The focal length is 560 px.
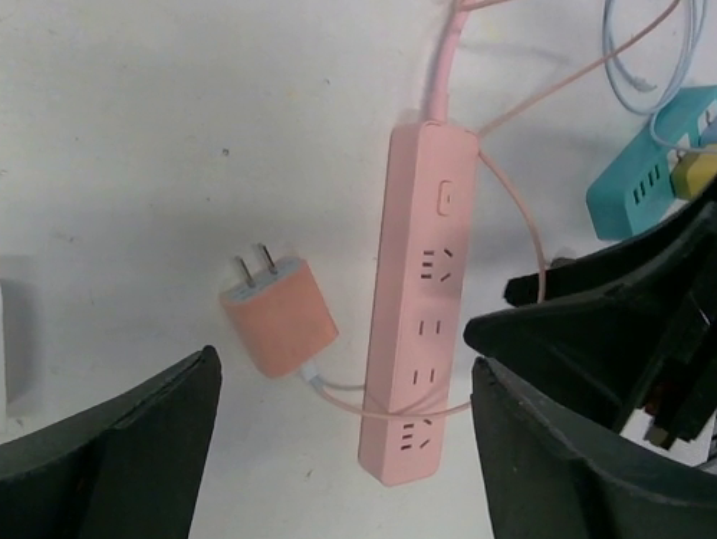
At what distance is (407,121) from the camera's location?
0.315 m

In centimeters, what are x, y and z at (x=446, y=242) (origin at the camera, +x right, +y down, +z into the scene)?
(4.8, -1.5, 30.7)

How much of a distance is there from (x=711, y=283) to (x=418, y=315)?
15.2 centimetres

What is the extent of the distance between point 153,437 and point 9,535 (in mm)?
41

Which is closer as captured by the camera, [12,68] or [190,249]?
[12,68]

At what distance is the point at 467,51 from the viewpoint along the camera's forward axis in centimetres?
33.2

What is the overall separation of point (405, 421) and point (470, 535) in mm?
155

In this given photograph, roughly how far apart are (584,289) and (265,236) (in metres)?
0.154

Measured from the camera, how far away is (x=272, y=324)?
258 millimetres

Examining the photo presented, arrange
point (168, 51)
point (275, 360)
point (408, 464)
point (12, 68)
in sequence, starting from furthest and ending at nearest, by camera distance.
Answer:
1. point (408, 464)
2. point (275, 360)
3. point (168, 51)
4. point (12, 68)

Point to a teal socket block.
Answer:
[643,183]

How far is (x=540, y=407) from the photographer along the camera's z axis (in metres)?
0.104

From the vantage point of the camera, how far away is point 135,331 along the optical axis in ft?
0.809

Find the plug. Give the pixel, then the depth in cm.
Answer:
[280,328], 26.0 cm

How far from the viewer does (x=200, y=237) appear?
25.7cm

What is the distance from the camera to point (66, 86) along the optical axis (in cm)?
22.0

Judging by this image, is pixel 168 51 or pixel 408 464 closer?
pixel 168 51

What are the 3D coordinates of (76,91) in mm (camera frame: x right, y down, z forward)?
(-109, -69, 222)

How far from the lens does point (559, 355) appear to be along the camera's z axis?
0.741 ft
